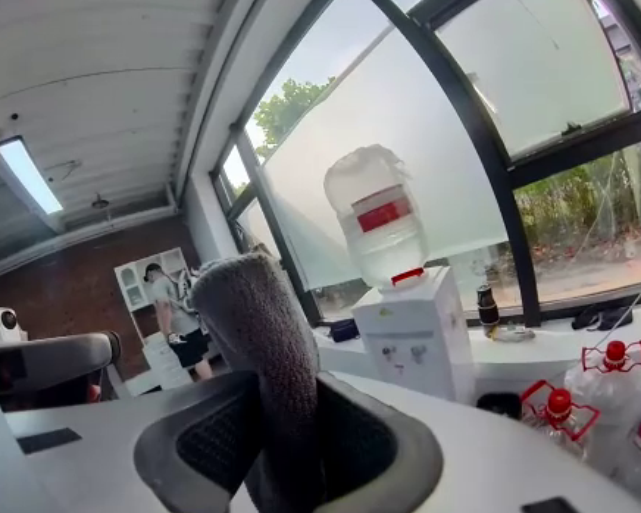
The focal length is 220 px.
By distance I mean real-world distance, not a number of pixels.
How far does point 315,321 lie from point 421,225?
1608 millimetres

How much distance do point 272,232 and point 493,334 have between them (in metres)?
1.863

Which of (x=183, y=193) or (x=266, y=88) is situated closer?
(x=266, y=88)

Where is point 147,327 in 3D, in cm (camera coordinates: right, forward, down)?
(-252.5, 261.8, 103.8)

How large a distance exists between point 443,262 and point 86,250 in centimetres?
425.3

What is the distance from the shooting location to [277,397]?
84 mm

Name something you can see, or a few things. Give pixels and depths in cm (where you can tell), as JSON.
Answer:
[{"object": "dark grey cloth", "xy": [262, 319], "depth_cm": 8.5}, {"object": "long ceiling strip lamp", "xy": [28, 172]}]

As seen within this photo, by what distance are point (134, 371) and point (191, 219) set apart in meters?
2.496

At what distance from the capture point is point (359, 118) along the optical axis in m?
1.228

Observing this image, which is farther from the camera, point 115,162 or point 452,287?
point 115,162

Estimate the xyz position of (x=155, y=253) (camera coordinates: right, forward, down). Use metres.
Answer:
(-2.539, 2.896, -0.069)

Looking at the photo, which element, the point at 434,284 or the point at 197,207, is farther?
the point at 197,207

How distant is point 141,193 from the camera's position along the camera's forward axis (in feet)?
8.963

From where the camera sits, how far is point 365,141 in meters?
1.265

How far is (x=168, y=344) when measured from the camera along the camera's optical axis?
7.278ft

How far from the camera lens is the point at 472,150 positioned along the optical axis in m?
0.898

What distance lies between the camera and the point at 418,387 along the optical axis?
719 mm

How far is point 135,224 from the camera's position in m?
2.754
